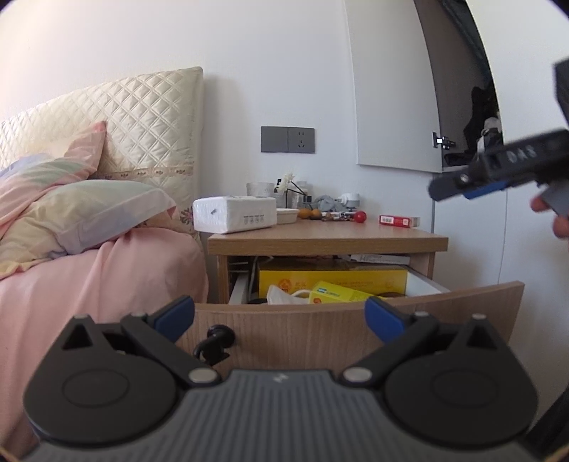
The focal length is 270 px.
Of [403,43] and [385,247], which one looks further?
[403,43]

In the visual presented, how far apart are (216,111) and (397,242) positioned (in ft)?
2.183

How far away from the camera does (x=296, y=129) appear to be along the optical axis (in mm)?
776

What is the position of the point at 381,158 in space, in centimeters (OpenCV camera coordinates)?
(32.0, -25.4, 79.5)

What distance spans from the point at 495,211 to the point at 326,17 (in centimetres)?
86.6

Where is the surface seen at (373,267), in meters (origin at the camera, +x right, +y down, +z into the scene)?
(0.159, 0.056, 0.443)

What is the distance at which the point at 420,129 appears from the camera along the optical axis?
2.578ft

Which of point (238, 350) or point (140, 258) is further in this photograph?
point (140, 258)

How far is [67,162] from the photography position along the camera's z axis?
42.3 centimetres

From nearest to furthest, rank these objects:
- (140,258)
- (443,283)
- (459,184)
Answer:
1. (459,184)
2. (140,258)
3. (443,283)

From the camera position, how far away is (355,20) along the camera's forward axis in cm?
70.0

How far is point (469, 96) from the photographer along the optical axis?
77.2 cm

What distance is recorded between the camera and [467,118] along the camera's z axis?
789mm

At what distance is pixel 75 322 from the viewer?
0.232 ft

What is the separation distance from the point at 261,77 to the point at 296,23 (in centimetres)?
27.0

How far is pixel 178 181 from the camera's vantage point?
63.8cm

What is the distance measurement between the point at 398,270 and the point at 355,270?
86 mm

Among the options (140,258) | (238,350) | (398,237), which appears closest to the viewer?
(238,350)

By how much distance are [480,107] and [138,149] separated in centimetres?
119.8

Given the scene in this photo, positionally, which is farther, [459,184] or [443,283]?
[443,283]

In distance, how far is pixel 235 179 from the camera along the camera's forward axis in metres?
0.783

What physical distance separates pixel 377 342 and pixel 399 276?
0.266 m

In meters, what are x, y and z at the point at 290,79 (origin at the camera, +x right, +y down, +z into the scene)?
(0.024, -0.510, 0.748)
